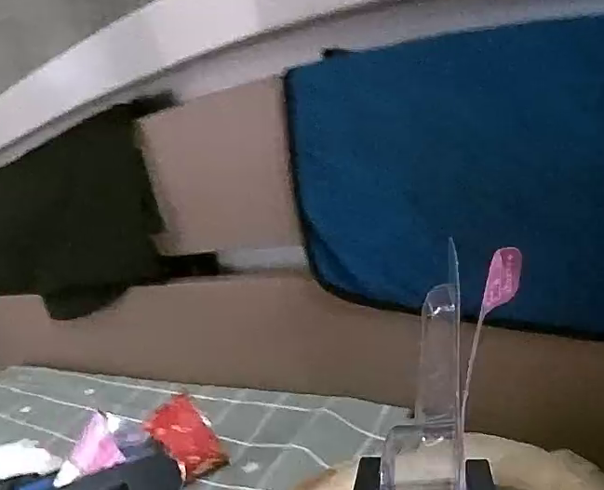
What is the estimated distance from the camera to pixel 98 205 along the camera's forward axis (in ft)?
1.741

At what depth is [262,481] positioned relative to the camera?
393 millimetres

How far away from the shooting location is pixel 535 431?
1.275 ft

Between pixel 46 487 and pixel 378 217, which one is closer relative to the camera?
pixel 46 487

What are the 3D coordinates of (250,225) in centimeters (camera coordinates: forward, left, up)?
(45.9, 4.1, 1.6)

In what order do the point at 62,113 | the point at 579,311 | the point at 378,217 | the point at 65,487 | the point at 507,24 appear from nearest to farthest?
the point at 65,487 → the point at 507,24 → the point at 579,311 → the point at 378,217 → the point at 62,113

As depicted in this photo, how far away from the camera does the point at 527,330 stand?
14.32 inches

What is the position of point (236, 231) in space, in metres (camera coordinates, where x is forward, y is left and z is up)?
(0.470, 0.053, 0.011)

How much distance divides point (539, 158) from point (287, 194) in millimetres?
186

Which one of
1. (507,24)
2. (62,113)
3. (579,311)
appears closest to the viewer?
(507,24)

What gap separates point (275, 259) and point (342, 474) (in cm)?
19.4

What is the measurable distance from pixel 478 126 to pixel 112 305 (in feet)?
1.434

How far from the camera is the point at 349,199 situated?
0.389 metres

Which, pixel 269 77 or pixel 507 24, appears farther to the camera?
pixel 269 77

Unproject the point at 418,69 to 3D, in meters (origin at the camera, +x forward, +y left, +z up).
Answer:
(0.334, -0.066, 0.108)

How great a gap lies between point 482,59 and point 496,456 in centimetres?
23.7

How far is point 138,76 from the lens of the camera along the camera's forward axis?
429 millimetres

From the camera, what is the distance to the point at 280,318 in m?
0.480

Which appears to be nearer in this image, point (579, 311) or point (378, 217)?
point (579, 311)

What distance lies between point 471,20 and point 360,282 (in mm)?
196

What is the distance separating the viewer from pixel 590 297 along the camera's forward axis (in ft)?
1.069

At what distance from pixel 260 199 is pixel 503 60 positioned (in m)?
0.211

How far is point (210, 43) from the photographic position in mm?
383
